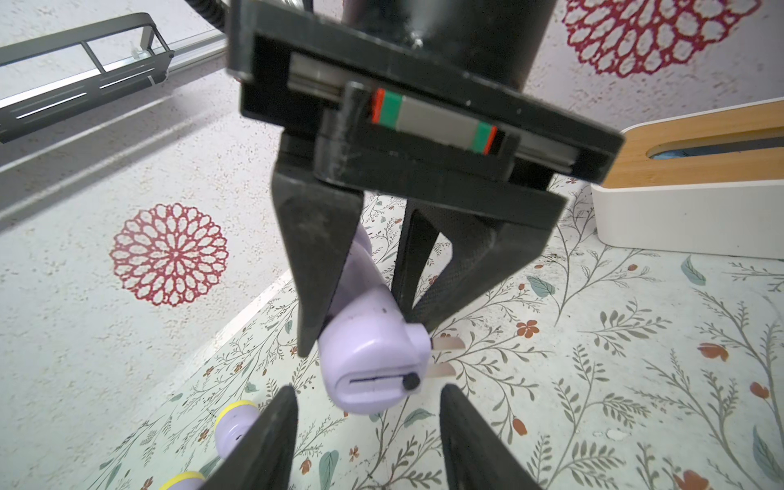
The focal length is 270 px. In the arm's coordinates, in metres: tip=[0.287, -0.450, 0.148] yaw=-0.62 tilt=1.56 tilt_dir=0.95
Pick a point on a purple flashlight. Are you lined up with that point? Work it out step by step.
Purple flashlight: pixel (370, 359)
Where the gripper would land if lowered straight down: (373, 397)
Error right in the image ≈ 0.006 m
Error up in the image ≈ 0.000 m
Image right, in the arm's axes = (cos(yaw), sin(yaw)) = (cos(-0.62), sin(-0.62)) = (0.814, -0.581)
Image up, in the arm's axes = (-sin(yaw), cos(yaw)) = (0.581, 0.814)
Move = error right · image right + error up · image up = 0.006 · (0.814, -0.581) + 0.000 · (0.581, 0.814) = (0.005, -0.003) m
New position = tip + move = (0.287, -0.450) + (0.005, -0.003) = (0.292, -0.453) m
Distance to move = √(0.005² + (-0.003)²) = 0.006 m
Lined up (within 0.02 m)? 0.006 < 0.02, so yes
